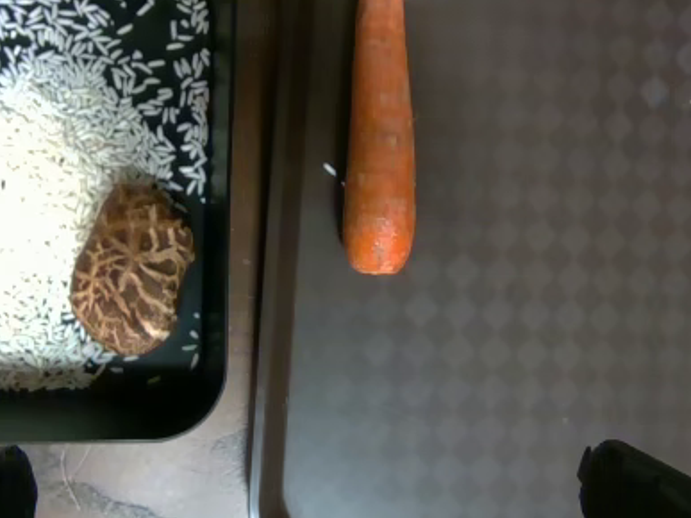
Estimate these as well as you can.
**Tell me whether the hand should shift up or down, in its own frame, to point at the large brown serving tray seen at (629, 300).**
Down.

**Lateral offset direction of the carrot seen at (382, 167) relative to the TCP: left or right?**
Right.

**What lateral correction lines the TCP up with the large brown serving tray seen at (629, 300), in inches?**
Right: 5.9 inches.

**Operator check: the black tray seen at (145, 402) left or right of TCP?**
Left.

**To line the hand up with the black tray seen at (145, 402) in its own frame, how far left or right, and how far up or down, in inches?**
Left: 2.6 inches / down: 3.1 inches.

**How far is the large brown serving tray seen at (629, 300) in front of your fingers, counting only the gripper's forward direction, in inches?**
6.5 inches.

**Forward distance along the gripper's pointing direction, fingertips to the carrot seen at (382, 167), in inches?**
5.8 inches.

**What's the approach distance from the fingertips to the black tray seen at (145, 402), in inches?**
4.5 inches.

